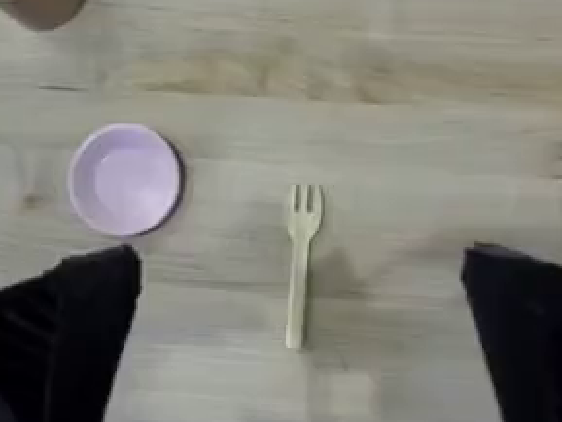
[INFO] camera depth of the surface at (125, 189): 0.503 meters
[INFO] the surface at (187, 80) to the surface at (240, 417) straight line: 0.239 meters
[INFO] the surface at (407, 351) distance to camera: 0.475 meters
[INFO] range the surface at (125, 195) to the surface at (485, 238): 0.250 meters
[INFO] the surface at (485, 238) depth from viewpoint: 0.476 meters
